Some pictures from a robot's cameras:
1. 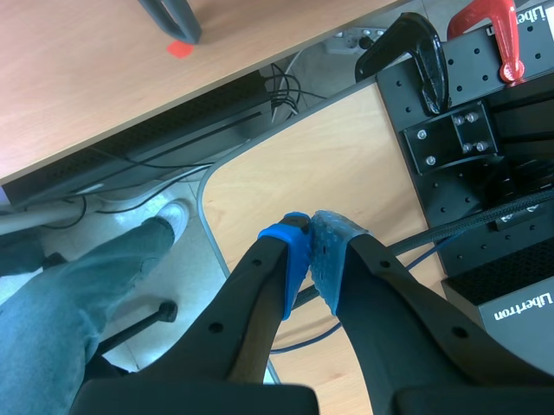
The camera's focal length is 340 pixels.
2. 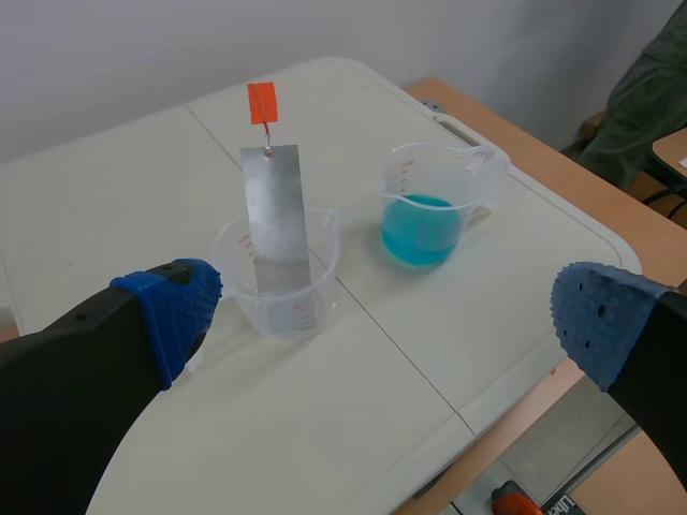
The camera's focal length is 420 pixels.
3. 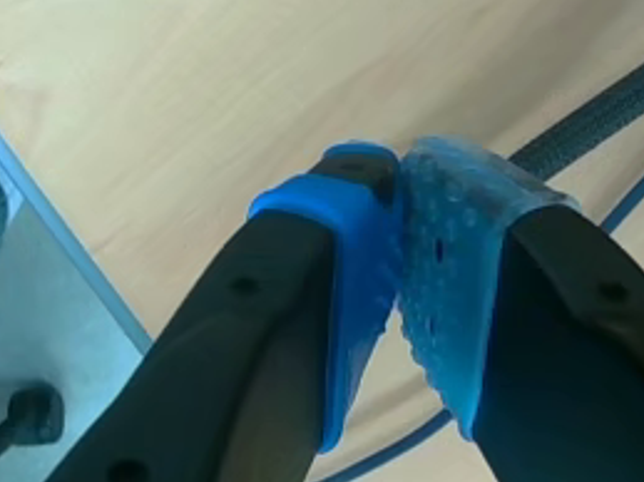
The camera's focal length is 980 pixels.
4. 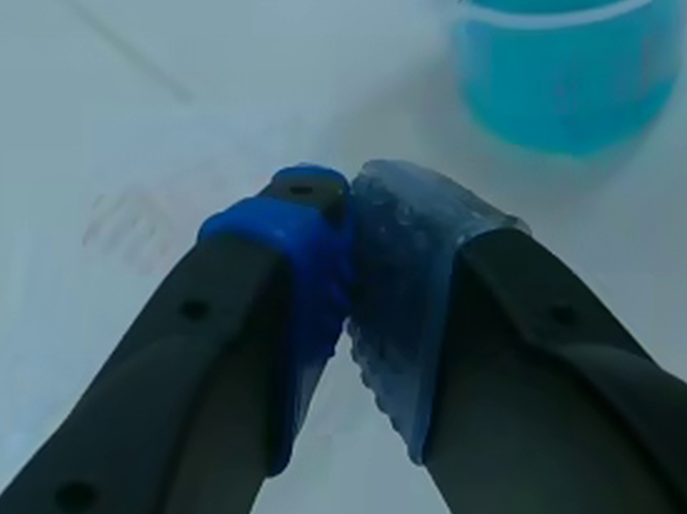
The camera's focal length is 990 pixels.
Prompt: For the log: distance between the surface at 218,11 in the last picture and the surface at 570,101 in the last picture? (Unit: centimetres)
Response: Best guess: 16.6 cm.

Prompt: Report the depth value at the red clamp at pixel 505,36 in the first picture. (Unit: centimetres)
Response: It's roughly 34.9 cm from the lens.

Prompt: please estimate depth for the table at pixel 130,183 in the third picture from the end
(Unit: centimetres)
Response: Roughly 47.1 cm from the viewpoint.

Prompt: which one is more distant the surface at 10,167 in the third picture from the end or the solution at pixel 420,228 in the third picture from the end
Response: The surface at 10,167 in the third picture from the end is the farther one.

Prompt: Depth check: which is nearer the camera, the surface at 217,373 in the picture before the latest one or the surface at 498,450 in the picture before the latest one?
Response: The surface at 217,373 in the picture before the latest one, it seems.

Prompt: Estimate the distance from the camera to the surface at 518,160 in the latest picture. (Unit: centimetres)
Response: The depth is 35.1 cm.

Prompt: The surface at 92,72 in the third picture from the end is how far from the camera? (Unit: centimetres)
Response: Approximately 55.5 cm.

